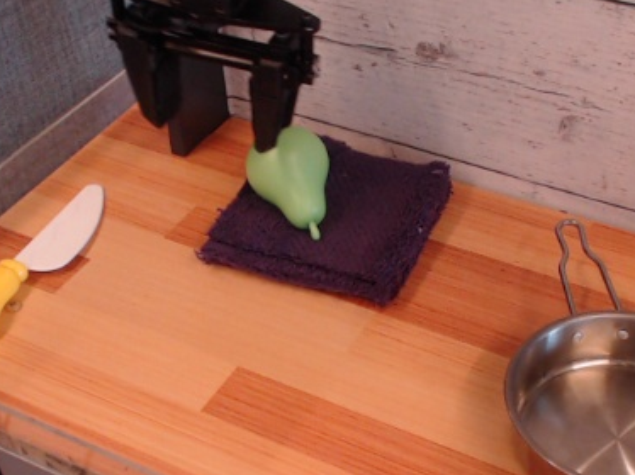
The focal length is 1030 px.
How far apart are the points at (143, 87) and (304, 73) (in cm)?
8.1
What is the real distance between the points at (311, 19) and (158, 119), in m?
0.10
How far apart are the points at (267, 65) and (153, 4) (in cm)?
5.7
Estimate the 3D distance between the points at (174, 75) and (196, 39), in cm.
4.0
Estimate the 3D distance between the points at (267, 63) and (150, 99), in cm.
6.9
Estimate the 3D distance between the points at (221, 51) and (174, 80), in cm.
4.7
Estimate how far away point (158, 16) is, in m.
0.48
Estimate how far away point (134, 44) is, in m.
0.47
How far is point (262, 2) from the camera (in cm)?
45.9
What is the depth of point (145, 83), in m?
0.48
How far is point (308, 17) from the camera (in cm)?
45.3
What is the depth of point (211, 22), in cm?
45.0
